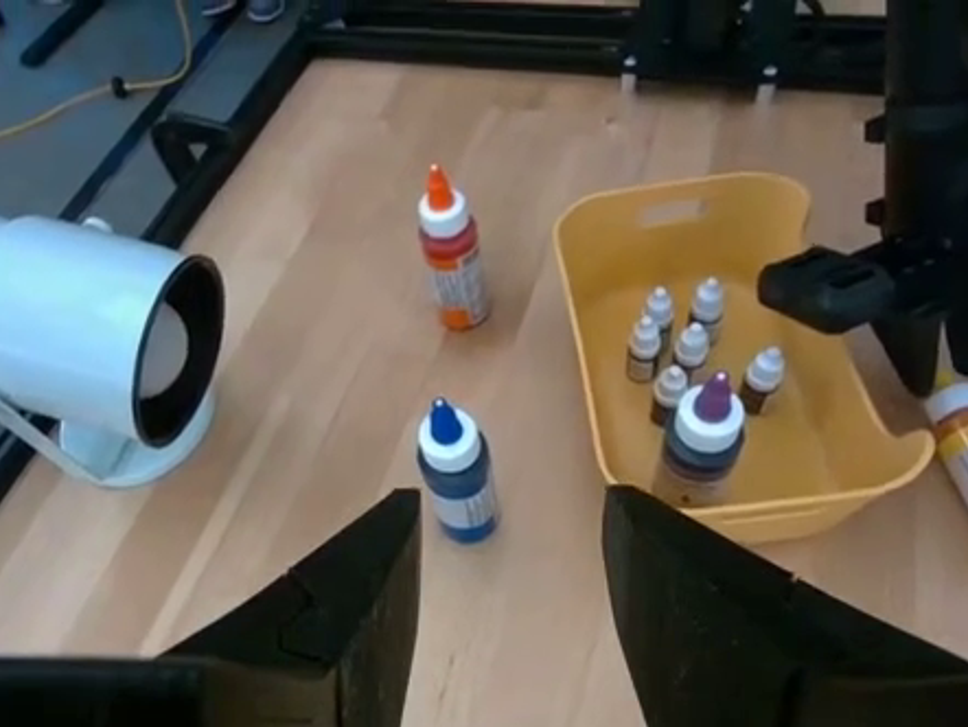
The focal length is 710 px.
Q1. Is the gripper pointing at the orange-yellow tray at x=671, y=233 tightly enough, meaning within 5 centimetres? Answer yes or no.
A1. no

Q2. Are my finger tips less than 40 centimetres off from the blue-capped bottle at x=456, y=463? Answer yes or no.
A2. yes

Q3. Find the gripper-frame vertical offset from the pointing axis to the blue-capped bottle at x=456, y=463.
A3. down by 8.1 centimetres

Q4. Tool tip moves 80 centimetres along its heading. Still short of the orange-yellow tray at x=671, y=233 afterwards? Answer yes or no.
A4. no

